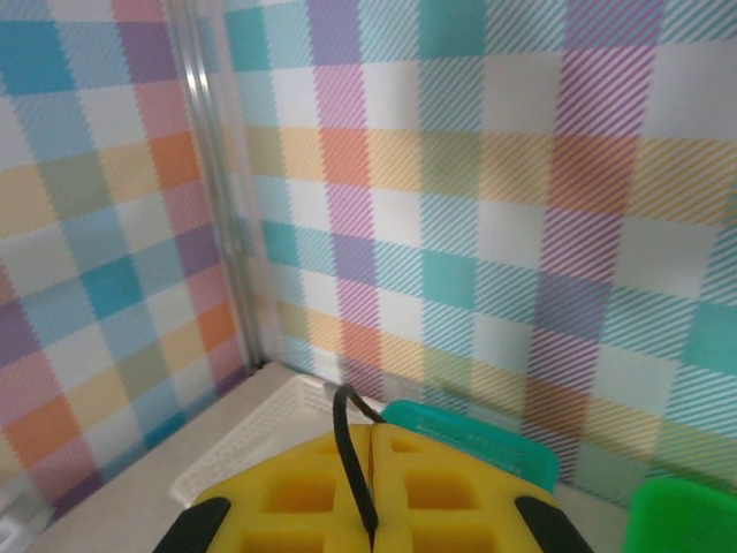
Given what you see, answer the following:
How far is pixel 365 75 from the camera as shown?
0.628 m

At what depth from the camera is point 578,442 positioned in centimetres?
67.1

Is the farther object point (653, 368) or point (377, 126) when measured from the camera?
point (377, 126)

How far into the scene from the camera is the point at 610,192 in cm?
51.3

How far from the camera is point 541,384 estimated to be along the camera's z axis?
2.189ft

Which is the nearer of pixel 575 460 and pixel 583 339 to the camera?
pixel 583 339

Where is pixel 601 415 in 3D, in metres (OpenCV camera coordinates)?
(0.336, 0.193, 0.632)

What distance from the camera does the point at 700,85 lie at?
1.416 ft

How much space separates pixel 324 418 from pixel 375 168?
46.6cm

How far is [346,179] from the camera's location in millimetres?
719

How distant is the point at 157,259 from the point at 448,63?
589mm

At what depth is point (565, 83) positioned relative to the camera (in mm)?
495

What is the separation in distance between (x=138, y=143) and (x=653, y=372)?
832 mm

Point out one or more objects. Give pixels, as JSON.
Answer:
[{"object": "black cable", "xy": [341, 418]}]

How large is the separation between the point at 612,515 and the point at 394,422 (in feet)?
1.105

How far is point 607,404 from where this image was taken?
62.1 cm

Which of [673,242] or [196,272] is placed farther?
[196,272]

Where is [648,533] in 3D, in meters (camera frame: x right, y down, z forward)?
(0.349, 0.312, 0.547)
